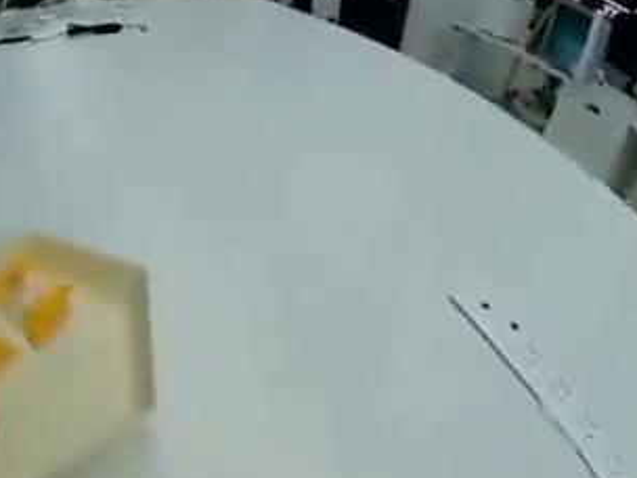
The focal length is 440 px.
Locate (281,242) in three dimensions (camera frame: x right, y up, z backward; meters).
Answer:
(-0.033, -0.003, -0.403)

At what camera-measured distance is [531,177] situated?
67.2 centimetres

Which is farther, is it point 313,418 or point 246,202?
point 246,202

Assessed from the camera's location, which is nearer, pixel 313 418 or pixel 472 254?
pixel 313 418

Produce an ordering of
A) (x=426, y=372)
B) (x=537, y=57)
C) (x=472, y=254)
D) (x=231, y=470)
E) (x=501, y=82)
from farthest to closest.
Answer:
(x=501, y=82)
(x=537, y=57)
(x=472, y=254)
(x=426, y=372)
(x=231, y=470)

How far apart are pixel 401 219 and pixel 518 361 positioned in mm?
197

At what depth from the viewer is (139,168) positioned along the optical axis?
1.508ft

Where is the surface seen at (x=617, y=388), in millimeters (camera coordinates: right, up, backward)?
(303, -129, -349)

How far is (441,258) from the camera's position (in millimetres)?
436

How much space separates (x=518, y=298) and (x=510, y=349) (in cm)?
7.6

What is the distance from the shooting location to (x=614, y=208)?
693mm

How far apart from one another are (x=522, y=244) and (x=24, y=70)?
916 millimetres

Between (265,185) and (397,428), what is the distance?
29.2 cm

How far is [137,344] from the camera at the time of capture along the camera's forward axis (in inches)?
10.67

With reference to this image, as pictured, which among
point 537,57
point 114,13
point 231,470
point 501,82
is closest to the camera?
point 231,470

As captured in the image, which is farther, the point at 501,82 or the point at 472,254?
the point at 501,82

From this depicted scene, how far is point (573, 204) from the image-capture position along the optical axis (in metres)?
0.643

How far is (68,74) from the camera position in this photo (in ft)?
2.239

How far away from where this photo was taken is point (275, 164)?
1.683ft

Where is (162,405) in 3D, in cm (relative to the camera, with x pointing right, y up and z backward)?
(-9.8, -10.5, -25.4)

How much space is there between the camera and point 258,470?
0.769ft

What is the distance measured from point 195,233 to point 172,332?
0.115 meters

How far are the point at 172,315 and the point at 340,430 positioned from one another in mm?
149
